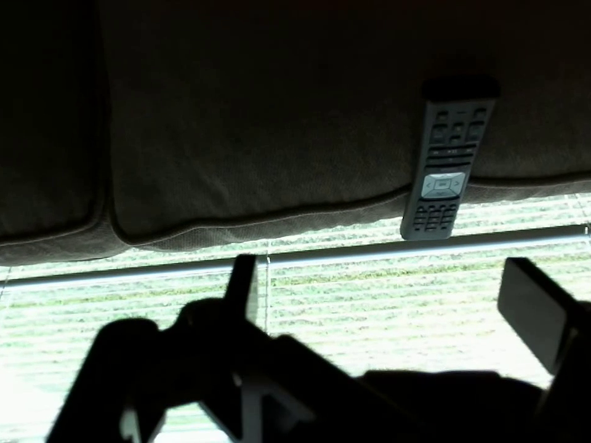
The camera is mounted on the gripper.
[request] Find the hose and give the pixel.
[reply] Not visible
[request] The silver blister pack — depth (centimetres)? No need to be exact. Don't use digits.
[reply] No silver blister pack in this image
[request] Of the remote and the point at [247, 104], which sits deeper in the scene?
[reply] The point at [247, 104]
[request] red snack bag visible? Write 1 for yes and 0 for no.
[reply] 0
